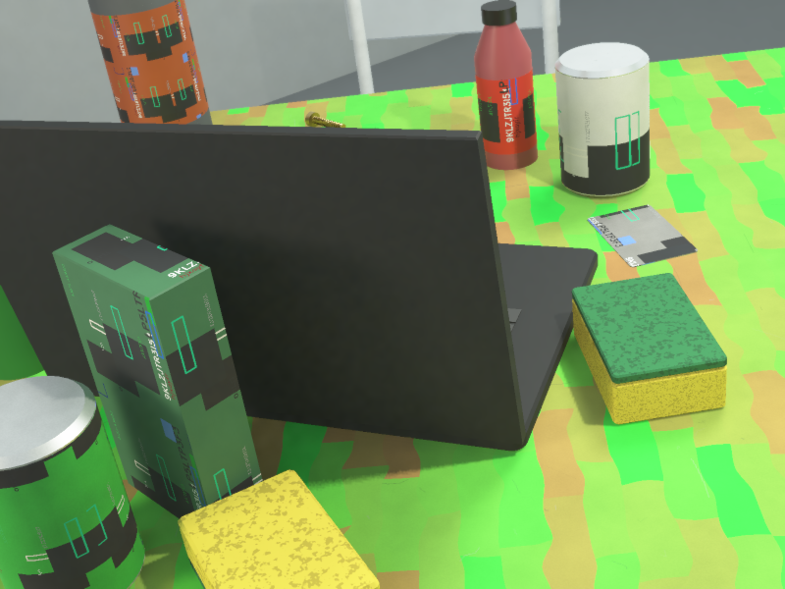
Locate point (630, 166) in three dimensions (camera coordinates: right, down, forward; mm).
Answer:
(193, -104, 880)

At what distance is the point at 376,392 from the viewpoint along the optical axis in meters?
0.640

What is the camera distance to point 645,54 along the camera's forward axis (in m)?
0.863

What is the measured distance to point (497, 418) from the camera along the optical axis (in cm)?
62.0

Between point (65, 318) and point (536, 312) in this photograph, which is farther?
point (536, 312)

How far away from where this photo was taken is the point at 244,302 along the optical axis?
62.7cm

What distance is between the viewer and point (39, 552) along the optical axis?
1.757ft

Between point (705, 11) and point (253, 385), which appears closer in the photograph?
point (253, 385)

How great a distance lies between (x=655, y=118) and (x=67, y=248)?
63.1cm

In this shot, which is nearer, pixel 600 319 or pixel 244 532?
pixel 244 532

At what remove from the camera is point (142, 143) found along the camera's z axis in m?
0.573

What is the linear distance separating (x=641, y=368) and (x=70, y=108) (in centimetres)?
305.0

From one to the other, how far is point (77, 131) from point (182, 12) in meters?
0.479

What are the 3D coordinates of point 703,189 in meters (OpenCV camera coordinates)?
(0.254, -0.085, 0.887)

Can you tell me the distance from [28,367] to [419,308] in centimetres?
33.4

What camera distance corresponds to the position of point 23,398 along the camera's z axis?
551mm

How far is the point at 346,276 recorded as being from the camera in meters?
0.586
